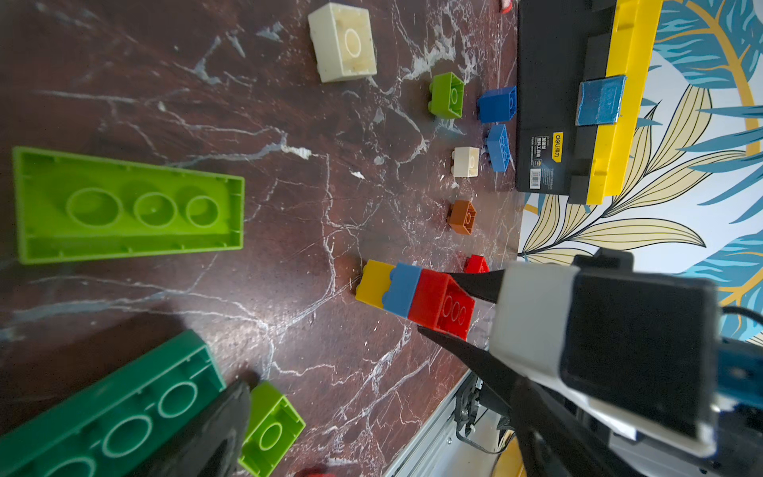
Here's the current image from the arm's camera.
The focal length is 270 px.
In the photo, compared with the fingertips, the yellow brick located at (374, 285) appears higher.
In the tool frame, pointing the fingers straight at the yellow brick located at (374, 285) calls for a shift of 0.5 centimetres to the left and 3.4 centimetres down.
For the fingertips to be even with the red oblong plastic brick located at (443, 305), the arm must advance 6.5 centimetres.
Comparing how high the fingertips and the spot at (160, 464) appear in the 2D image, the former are higher.
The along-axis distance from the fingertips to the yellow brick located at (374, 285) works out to 10.3 centimetres.
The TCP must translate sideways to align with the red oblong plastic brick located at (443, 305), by 3.8 centimetres to the right.
